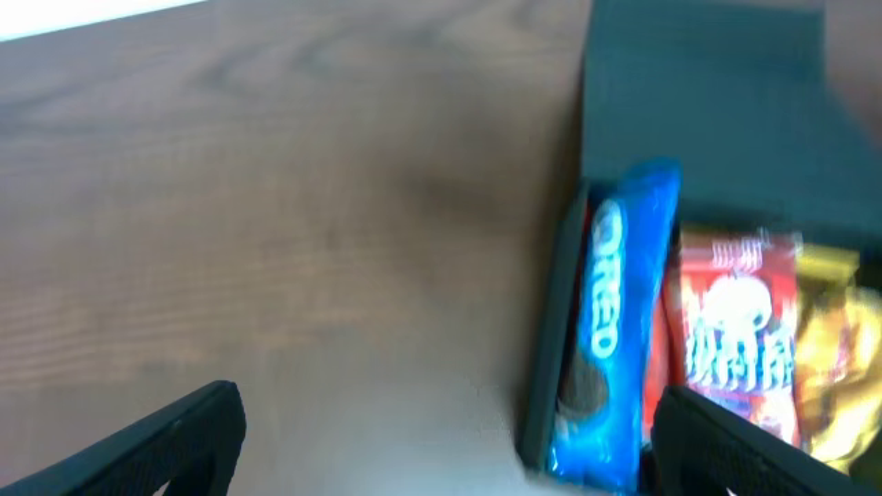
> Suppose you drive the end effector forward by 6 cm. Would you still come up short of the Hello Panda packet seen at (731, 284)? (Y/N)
Y
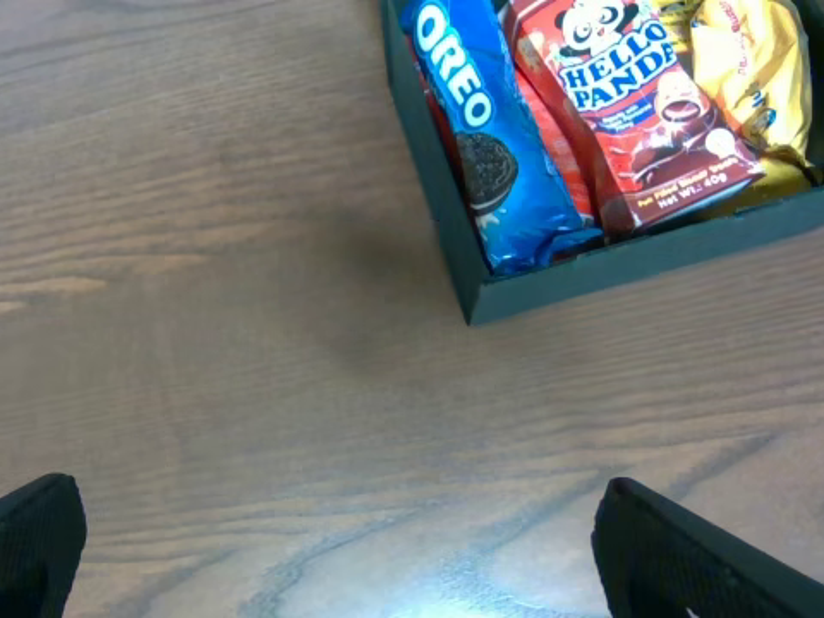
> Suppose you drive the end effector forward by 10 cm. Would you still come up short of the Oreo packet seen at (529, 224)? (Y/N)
Y
